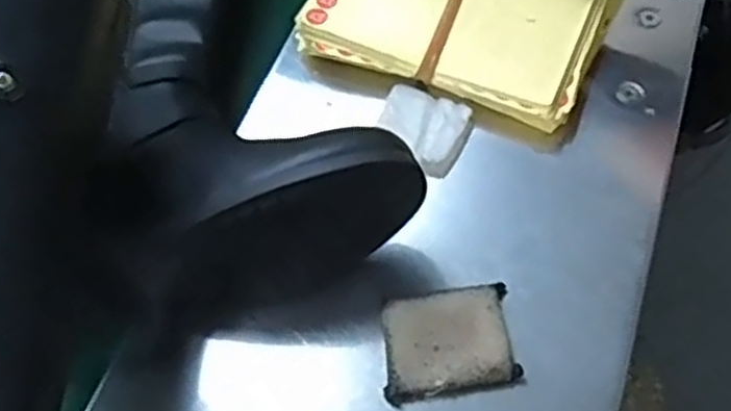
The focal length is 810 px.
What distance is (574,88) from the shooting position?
0.457 meters

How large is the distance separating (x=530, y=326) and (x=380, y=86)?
0.570ft

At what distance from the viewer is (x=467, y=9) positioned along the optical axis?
1.601ft

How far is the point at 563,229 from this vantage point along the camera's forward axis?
0.439 meters

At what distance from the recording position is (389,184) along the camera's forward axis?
14.74 inches

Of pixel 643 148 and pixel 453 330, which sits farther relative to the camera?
pixel 643 148

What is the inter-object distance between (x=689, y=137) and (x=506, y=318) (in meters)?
0.961

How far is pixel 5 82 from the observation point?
300 mm

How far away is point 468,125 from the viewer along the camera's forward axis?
464 mm

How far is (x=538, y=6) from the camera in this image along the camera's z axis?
0.479 m

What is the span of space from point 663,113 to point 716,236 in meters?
0.871

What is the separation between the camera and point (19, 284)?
0.307 m

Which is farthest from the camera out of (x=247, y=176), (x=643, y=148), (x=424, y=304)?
(x=643, y=148)

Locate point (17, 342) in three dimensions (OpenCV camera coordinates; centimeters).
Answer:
(-12.9, 5.1, 30.1)

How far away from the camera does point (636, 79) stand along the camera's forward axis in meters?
0.492

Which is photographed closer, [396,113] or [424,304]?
[424,304]

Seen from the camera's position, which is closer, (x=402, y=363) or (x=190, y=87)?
(x=402, y=363)

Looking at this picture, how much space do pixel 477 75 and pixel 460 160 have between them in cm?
5.1

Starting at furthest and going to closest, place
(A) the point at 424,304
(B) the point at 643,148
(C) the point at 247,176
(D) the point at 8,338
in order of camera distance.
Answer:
(B) the point at 643,148, (A) the point at 424,304, (C) the point at 247,176, (D) the point at 8,338

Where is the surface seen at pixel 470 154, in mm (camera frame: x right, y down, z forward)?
(61, -30, 472)

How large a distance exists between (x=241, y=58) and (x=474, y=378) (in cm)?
24.2

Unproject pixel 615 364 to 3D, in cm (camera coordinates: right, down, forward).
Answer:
(12.1, 7.6, 39.5)

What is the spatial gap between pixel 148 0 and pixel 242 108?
95 mm
